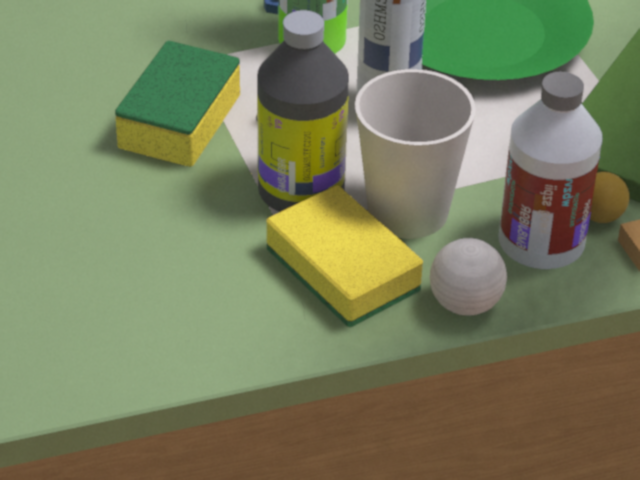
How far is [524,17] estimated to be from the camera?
1.594 metres

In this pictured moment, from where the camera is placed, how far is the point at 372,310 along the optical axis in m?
1.317

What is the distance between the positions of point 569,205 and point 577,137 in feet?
0.189

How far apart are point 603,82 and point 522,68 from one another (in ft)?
0.237

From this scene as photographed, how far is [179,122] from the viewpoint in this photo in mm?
1420

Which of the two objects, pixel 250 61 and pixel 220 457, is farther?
pixel 220 457

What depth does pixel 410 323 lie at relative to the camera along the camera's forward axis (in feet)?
4.321

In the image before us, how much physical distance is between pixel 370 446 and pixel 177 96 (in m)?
0.936

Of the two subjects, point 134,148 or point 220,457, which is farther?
point 220,457

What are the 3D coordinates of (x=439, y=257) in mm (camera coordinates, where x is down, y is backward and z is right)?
(13, -1303, 88)

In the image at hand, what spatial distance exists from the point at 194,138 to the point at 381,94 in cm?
16.2

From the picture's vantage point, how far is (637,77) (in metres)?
1.507

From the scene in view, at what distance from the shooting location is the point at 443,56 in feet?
5.082

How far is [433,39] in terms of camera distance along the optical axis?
156.8cm

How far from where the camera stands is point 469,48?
1559mm

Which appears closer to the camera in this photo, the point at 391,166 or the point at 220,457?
the point at 391,166

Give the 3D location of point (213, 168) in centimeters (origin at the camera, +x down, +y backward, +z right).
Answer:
(-5.8, -144.2, -8.6)
